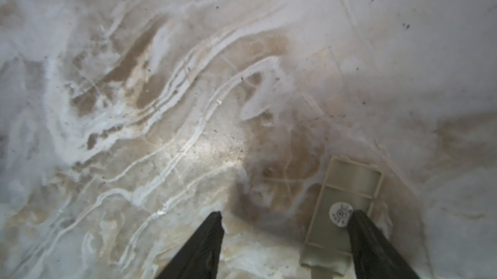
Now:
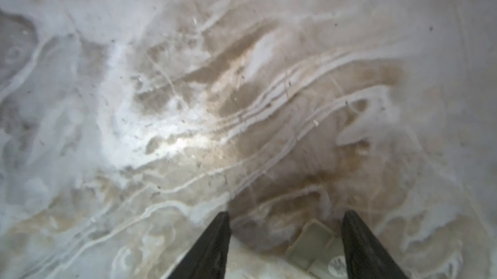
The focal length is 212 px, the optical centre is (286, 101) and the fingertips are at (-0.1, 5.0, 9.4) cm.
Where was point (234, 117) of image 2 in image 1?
[150, 107]
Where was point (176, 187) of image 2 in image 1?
[117, 176]
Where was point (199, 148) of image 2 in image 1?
[127, 139]
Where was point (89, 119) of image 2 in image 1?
[42, 126]
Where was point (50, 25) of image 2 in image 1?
[1, 53]
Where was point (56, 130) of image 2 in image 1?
[20, 138]
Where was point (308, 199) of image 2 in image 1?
[227, 175]
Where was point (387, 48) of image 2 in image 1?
[268, 20]
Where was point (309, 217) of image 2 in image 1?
[231, 192]
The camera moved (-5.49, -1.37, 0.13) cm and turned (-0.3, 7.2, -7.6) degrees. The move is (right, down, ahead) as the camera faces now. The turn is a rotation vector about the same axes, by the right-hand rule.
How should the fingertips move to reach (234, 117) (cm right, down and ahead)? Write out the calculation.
In image 1: (150, 107)
Lens distortion: small
With the camera's turn undone = (150, 107) rotated by (0.3, -7.2, 7.6) degrees = (109, 85)
Disparity in x = 109 − 234 = -125 px
Pixels from centre = 109 − 286 = -177 px
Depth = (focal length × move right − pixels from centre × move ahead) / disparity = (212 × (-5.49) − (-177) × 0.13) / (-125) = (-1163.88 − (-23.01)) / (-125) = -1140.87 / (-125) = 9.1 cm
Right of the camera = (x − centre x) × depth / focal length = (234 − 286) × 9.1 / 212 = -2.2 cm
Down from the camera = (y − centre y) × depth / focal length = (117 − 101) × 9.1 / 212 = 0.7 cm
From the fingertips = (right, down, depth) − fingertips = (-2.2, 0.7, 9.1) − (-0.1, 5.0, 9.4) = (-2.1, -4.3, -0.3) cm
Is that point where the fingertips would close? no
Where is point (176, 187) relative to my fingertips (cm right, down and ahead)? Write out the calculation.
In image 1: (117, 176)
Lens distortion: small
With the camera's turn undone = (117, 176) rotated by (0.3, -7.2, 7.6) degrees = (59, 156)
Disparity in x = 59 − 176 = -117 px
Pixels from centre = 59 − 286 = -227 px
Depth = (focal length × move right − pixels from centre × move ahead) / disparity = (212 × (-5.49) − (-227) × 0.13) / (-117) = (-1163.88 − (-29.51)) / (-117) = -1134.37 / (-117) = 9.7 cm
Right of the camera ≈ -5.0 cm
Down from the camera ≈ 3.7 cm
From the fingertips = (right, down, depth) − fingertips = (-5.0, 3.7, 9.7) − (-0.1, 5.0, 9.4) = (-4.9, -1.3, 0.3) cm
Is that point where the fingertips would close? maybe
